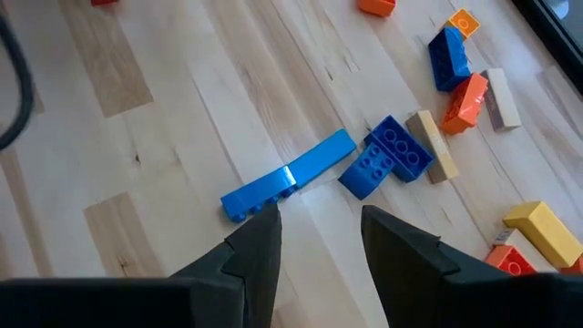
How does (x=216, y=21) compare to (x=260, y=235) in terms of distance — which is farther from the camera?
(x=216, y=21)

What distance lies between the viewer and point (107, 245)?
25.0cm

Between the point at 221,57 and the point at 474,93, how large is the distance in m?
0.28

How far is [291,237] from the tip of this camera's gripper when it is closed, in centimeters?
17.6

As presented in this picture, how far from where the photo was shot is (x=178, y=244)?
0.851ft

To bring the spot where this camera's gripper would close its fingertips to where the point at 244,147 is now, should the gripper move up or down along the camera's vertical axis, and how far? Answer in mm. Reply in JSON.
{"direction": "up", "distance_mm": 36}

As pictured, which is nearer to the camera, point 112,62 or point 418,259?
point 418,259

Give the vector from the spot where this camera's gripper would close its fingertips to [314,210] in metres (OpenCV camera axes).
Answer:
(0.008, 0.025, 0.179)

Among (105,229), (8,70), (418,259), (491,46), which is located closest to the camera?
(418,259)

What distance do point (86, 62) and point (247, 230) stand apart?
1.007ft

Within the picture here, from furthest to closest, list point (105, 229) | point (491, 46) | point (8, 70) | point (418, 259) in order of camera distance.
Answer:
point (491, 46)
point (8, 70)
point (105, 229)
point (418, 259)

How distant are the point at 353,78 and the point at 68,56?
29.3 cm

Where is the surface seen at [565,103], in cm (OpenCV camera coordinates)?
(34.8, -7.9, 37.9)

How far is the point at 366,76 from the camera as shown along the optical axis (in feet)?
1.11

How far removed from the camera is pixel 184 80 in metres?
0.30

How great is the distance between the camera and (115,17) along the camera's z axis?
308 millimetres

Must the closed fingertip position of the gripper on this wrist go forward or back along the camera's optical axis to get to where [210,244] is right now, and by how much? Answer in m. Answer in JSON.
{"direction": "forward", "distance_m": 0.155}

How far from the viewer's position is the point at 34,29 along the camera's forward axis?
11.38 inches

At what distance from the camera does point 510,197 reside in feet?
1.08

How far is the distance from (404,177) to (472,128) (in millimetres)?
120

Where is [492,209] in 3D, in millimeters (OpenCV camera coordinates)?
(214, 48, 320)

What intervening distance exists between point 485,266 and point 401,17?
1.265 feet

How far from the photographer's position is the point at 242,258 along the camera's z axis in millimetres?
67

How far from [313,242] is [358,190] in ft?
0.22

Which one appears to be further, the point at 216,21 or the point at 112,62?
the point at 216,21

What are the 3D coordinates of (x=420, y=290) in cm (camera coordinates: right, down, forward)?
(2.7, 2.7, 6.5)

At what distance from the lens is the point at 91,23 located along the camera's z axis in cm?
30.1
